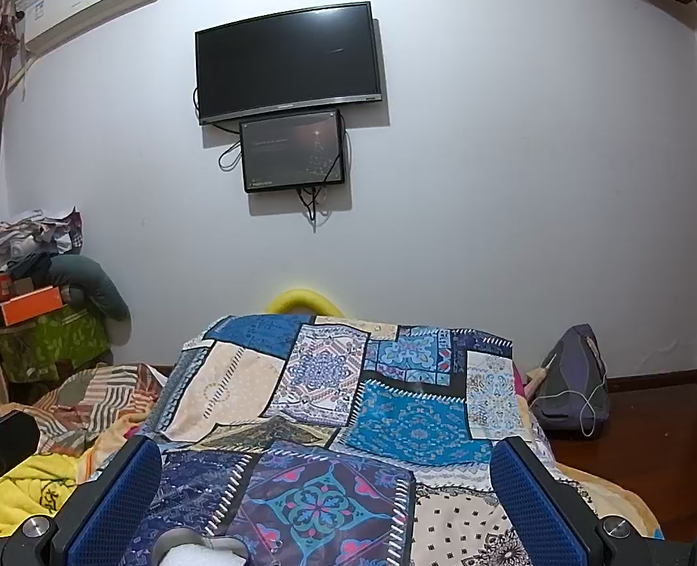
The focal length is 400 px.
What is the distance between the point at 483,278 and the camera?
1.589 m

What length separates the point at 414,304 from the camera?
1643mm

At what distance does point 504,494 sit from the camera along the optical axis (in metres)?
0.100

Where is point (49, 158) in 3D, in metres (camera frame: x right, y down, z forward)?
(-1.550, -0.719, 1.641)

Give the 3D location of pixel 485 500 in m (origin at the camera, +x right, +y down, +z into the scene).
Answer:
(0.166, 0.249, 0.407)

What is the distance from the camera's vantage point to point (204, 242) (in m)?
1.667

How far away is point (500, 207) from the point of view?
1520 mm

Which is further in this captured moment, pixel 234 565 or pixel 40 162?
pixel 40 162

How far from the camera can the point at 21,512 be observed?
404 millimetres

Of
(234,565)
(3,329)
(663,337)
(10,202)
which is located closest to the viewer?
(234,565)

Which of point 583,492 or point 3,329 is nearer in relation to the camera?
point 583,492

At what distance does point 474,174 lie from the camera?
59.20 inches

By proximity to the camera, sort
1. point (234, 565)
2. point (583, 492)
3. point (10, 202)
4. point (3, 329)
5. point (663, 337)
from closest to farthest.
point (234, 565) → point (583, 492) → point (3, 329) → point (663, 337) → point (10, 202)

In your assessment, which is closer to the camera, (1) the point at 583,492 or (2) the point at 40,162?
(1) the point at 583,492

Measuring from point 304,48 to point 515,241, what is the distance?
1127mm

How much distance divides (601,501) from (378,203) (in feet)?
4.418

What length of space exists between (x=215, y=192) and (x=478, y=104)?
1.132 metres

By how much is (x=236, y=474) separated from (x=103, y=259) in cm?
170.3

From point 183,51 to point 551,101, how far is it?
5.163 ft

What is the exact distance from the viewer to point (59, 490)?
18.96 inches

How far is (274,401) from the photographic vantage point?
0.772m

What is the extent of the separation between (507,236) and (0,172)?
267.4 centimetres

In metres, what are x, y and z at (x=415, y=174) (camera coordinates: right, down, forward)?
(0.263, -0.425, 1.530)
